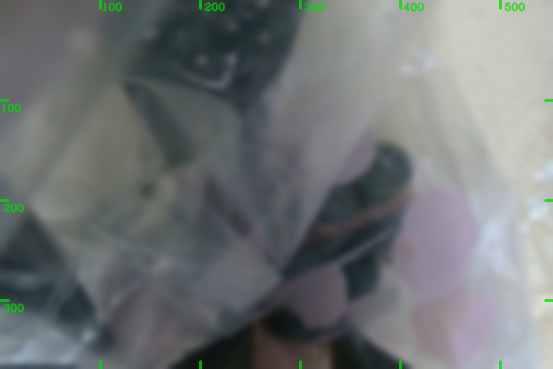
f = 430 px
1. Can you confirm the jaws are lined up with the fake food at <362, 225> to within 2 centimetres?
nope
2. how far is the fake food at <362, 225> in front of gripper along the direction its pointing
about 0.7 centimetres
